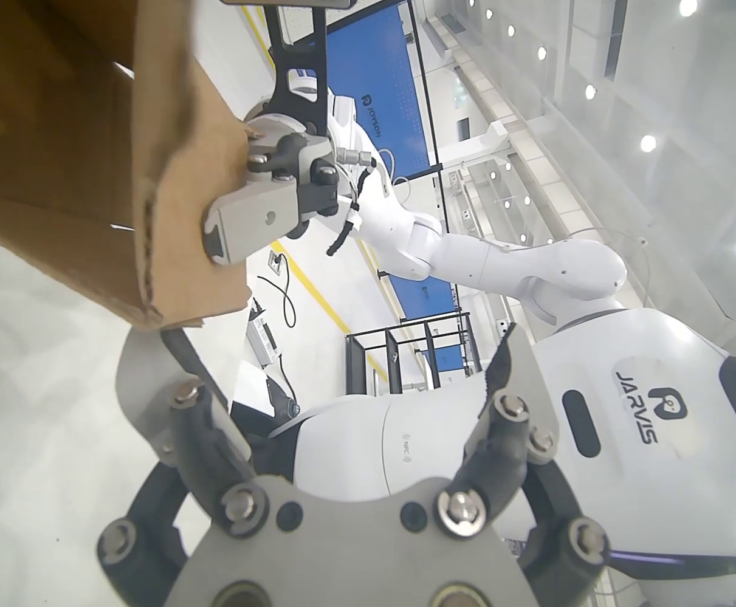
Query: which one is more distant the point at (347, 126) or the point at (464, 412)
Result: the point at (464, 412)
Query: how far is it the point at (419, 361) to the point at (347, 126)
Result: Around 154.4 inches, point to point.
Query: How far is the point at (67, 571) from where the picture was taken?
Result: Approximately 7.4 inches.
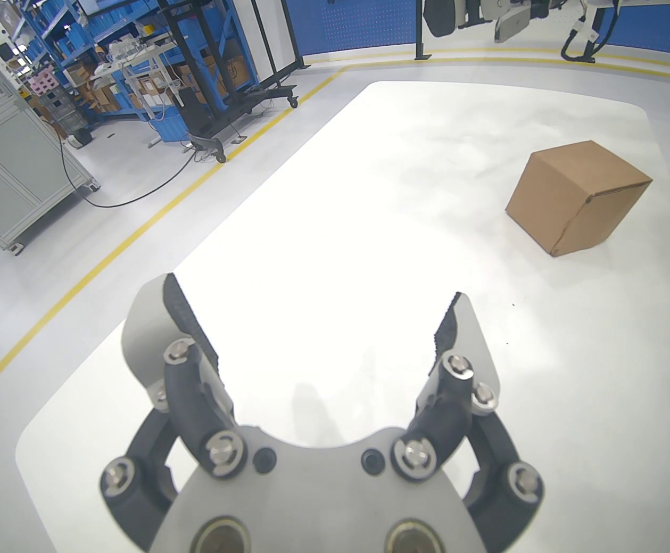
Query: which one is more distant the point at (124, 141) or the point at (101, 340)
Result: the point at (124, 141)
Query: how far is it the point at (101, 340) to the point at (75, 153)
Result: Around 164.7 inches, point to point.
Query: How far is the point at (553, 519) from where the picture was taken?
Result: Approximately 6.2 inches.
